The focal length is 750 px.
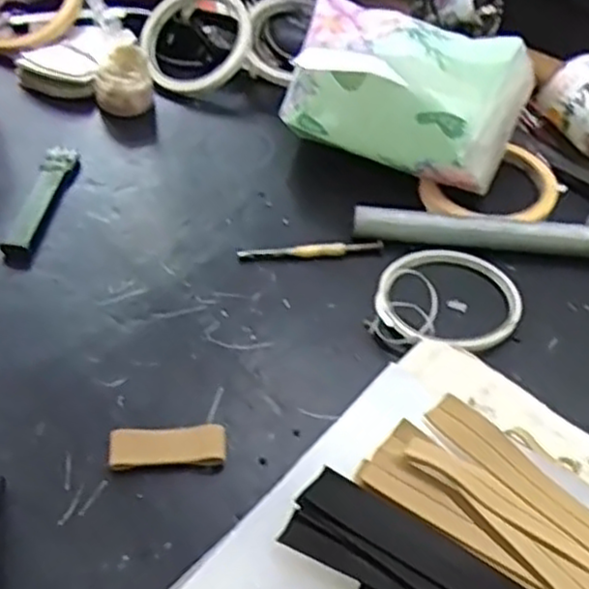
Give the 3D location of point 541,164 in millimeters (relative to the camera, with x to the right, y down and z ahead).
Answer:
(174, -91, 537)

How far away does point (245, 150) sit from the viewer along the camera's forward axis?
566 mm

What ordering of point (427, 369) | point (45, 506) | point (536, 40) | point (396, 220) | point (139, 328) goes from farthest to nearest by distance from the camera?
point (536, 40) > point (396, 220) > point (139, 328) > point (427, 369) > point (45, 506)

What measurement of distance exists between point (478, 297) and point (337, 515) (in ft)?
0.66

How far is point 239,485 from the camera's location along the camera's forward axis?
0.38m

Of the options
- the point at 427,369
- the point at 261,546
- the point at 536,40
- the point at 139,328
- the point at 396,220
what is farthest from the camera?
the point at 536,40

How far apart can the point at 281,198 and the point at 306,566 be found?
29.6cm

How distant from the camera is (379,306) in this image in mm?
450

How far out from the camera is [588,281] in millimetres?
491

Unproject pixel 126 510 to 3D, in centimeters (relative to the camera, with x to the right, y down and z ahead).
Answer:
(-8.5, 10.9, 37.0)

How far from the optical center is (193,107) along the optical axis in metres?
0.60

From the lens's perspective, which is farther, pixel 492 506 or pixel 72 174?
pixel 72 174

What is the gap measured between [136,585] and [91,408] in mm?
102

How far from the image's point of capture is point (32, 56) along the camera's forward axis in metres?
0.61

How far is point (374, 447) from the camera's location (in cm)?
34.3

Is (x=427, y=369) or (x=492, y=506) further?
(x=427, y=369)

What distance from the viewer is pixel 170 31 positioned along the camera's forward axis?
24.75 inches

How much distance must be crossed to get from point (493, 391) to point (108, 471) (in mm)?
206

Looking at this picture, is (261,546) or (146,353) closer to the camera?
(261,546)

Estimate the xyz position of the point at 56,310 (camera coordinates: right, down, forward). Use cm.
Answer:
(-14.4, 1.0, 45.0)

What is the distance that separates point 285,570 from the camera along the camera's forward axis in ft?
0.99

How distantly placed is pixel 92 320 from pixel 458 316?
225 mm

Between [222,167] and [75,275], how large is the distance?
14.1 centimetres
